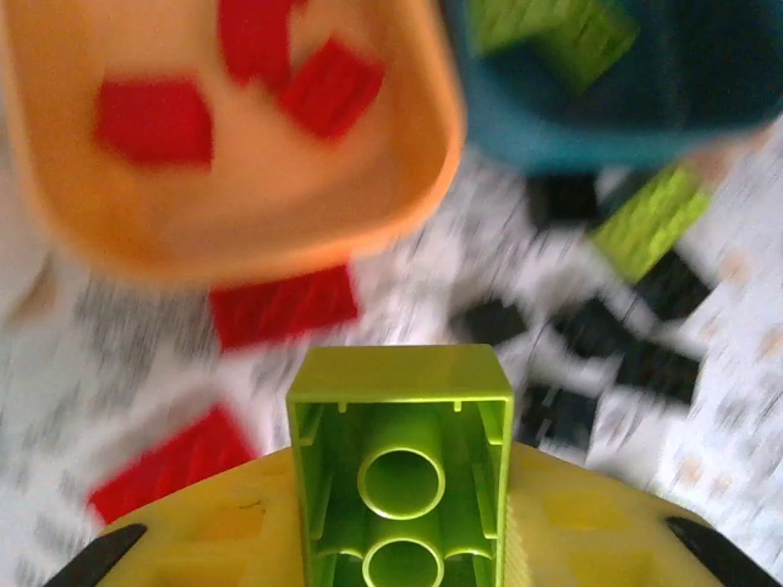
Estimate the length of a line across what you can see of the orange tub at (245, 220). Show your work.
True size ~ 16.2 cm
Edge pixels: (14, 144), (461, 144)
Size in pixels = 461 - 14 = 447 px
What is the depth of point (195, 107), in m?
0.21
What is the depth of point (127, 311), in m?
0.22
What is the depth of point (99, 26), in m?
0.24
